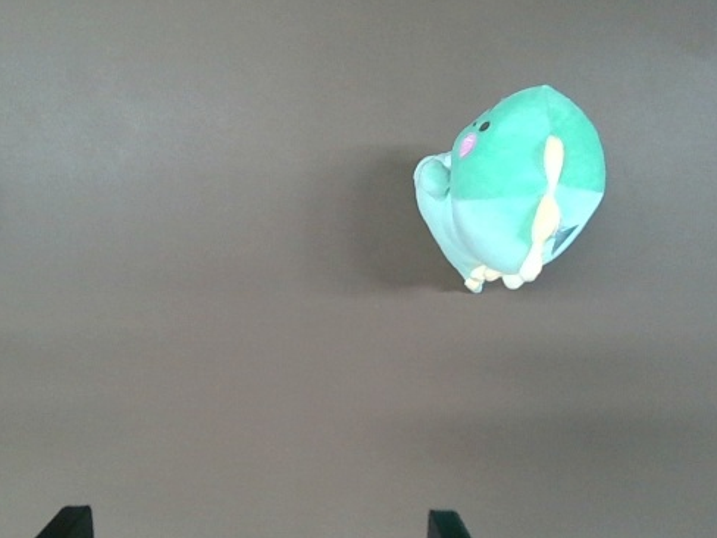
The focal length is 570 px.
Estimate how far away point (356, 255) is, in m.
0.557
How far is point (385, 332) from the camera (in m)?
0.567
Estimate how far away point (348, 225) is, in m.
0.553
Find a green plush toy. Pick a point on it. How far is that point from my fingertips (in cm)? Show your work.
Where the fingertips would meet: pixel (266, 524), depth ≈ 16.4 cm
Green plush toy: pixel (510, 197), depth ≈ 37.2 cm
Ahead = object depth - fingertip depth = 37.2 - 16.4 = 20.8 cm
Right of the fingertips ≈ 14.7 cm
Down from the fingertips ≈ -13.8 cm
Straight-line distance = sqrt(ahead^2 + right^2 + down^2) = sqrt(20.8^2 + 14.7^2 + (-13.8)^2) = 29.0 cm
